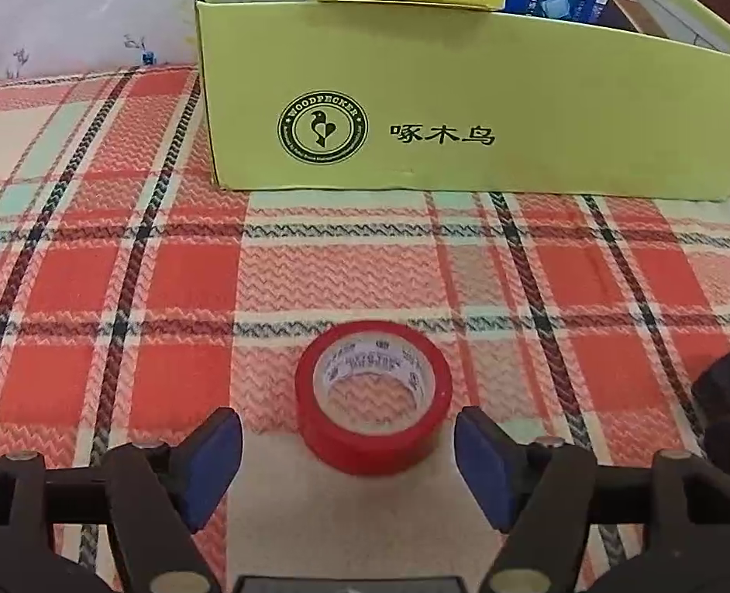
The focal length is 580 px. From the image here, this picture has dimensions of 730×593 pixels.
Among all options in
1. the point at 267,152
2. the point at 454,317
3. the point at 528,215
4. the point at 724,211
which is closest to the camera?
the point at 454,317

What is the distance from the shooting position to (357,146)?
0.766ft

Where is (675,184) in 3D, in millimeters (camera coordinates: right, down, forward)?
(162, -57, 266)

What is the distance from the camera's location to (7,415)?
16.3 cm

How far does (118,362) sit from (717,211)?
0.999 feet

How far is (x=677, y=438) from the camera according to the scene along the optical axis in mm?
179

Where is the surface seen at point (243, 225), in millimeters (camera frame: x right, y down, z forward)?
(-50, -29, 231)

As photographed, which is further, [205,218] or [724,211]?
[724,211]

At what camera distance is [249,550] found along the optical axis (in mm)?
147

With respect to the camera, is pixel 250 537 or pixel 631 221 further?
pixel 631 221

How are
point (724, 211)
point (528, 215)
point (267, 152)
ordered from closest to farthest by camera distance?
point (267, 152)
point (528, 215)
point (724, 211)

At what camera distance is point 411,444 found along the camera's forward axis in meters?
0.157

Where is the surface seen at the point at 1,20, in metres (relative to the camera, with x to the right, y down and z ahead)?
(-0.245, -0.185, 0.300)

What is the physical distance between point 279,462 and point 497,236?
13.4 cm

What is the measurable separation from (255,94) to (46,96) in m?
0.184

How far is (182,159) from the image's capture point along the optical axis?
0.260m

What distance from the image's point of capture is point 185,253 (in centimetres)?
21.8

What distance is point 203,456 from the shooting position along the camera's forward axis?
4.35 inches

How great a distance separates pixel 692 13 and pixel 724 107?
0.095 metres

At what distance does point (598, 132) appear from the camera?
0.786 feet

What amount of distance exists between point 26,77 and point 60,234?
0.191 m

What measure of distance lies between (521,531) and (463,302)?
14.4cm

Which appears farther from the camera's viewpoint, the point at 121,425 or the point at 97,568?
the point at 121,425
